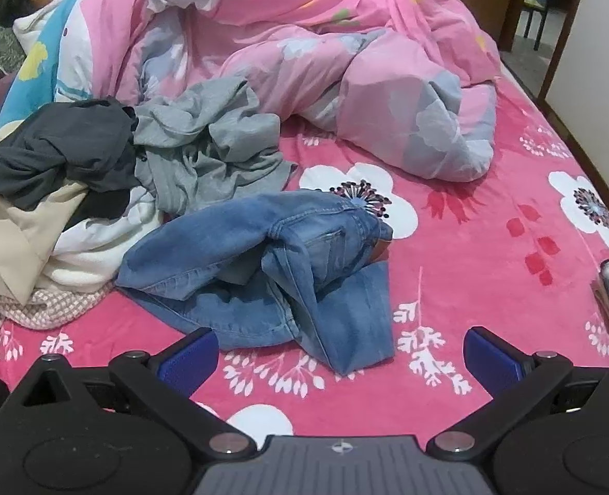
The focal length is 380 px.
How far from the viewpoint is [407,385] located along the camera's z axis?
0.465 meters

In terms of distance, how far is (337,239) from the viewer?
1.643 feet

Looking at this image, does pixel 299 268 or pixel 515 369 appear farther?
pixel 299 268

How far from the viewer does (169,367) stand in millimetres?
97

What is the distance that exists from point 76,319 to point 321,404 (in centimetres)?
39.7

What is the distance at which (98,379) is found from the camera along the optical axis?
7.8 cm

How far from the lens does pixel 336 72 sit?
651 millimetres

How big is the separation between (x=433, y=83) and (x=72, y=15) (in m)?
0.721

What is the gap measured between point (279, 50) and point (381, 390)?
59.2 cm

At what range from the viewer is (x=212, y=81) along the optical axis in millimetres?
657

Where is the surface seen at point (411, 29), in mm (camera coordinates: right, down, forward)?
(238, -504, 768)

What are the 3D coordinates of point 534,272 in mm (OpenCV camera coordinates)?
(381, 44, 563)

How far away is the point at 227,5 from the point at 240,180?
0.374 meters

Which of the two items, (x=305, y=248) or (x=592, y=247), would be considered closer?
(x=305, y=248)

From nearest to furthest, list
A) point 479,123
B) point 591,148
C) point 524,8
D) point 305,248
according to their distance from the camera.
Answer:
point 305,248, point 479,123, point 591,148, point 524,8

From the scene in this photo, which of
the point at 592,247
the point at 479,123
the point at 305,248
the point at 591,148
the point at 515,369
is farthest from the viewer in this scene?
the point at 591,148

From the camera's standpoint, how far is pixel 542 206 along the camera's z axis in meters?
0.653

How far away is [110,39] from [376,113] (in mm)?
529

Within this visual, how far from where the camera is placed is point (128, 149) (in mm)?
578

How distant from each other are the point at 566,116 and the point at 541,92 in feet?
0.839

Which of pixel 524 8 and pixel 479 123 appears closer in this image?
pixel 479 123

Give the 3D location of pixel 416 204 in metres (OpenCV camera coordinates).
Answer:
(0.196, -0.077, 0.661)

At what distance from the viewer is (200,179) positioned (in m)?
0.648
